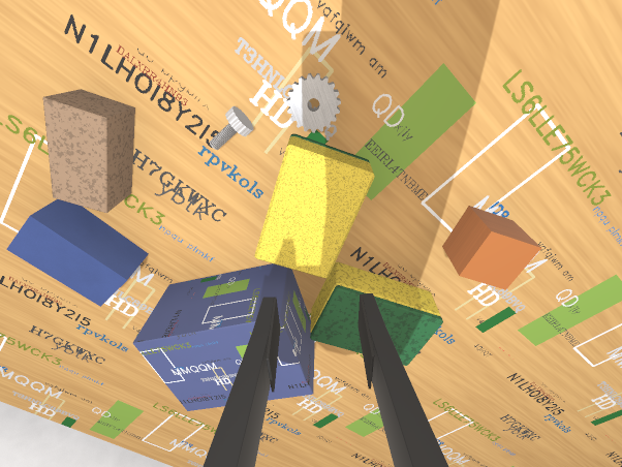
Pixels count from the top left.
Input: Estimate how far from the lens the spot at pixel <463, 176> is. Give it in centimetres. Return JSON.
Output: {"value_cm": 24.5}
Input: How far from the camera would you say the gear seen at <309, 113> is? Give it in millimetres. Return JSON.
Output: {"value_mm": 215}
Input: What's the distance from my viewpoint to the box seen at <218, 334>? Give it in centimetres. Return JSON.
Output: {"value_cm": 23.8}
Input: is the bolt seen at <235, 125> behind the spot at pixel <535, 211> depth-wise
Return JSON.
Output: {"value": false}
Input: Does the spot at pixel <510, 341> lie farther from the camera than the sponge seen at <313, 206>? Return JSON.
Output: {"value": true}
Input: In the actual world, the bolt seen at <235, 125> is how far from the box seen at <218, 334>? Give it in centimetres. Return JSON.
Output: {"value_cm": 14.7}
